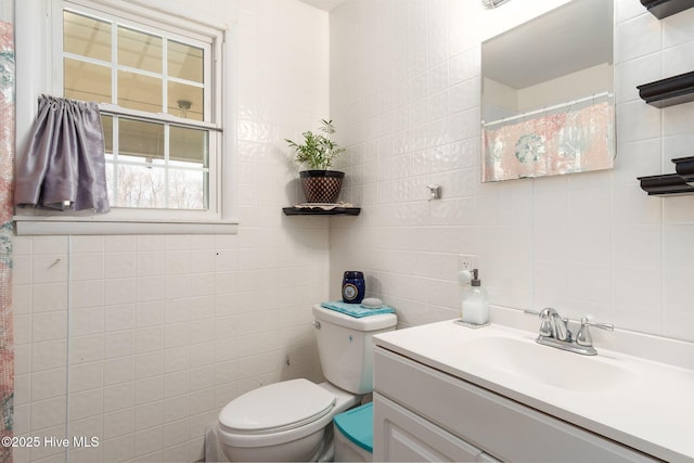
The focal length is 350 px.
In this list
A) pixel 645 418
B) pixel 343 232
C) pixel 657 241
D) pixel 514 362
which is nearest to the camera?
pixel 645 418

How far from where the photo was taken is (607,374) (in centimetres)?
90

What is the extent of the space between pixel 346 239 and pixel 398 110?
30.2 inches

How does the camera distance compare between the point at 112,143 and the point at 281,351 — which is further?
the point at 281,351

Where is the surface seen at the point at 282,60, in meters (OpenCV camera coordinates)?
(-0.37, -0.99, 2.03)

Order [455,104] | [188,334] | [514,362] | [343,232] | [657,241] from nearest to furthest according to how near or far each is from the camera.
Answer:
[657,241] → [514,362] → [455,104] → [188,334] → [343,232]

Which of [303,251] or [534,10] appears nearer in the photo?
[534,10]

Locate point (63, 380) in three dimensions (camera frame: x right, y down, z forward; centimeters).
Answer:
(-116, 61, 143)

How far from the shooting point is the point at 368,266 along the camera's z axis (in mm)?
1895

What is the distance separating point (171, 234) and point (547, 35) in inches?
67.4

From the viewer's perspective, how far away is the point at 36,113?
4.52 feet

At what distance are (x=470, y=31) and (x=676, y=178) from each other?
91 centimetres

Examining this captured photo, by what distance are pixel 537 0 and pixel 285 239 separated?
60.7 inches

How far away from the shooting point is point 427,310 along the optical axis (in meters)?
1.55

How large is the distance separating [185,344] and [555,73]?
1890 mm

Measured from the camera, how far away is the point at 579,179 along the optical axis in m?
1.07

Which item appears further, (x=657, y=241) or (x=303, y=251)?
(x=303, y=251)

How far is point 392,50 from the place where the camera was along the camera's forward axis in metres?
1.75

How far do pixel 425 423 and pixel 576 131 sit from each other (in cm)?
96

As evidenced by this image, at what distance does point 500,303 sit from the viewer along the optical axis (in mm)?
1270

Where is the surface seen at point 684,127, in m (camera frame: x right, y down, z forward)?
(0.84, -0.26, 0.87)

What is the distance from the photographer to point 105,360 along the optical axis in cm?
152

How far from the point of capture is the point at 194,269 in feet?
5.68
